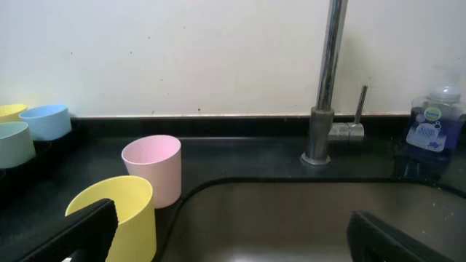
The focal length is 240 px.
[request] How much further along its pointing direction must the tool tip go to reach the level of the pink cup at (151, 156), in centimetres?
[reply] approximately 21.2 centimetres
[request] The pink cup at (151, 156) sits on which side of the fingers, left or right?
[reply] left
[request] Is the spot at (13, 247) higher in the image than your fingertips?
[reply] no
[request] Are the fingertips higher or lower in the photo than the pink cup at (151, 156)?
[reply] lower
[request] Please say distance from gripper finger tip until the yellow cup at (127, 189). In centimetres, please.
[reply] approximately 20.3 centimetres
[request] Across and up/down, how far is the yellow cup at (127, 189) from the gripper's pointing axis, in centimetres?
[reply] left: 11.8 centimetres, down: 10.2 centimetres
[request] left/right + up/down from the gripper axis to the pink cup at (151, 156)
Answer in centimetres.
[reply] left: 11.9 centimetres, down: 11.3 centimetres
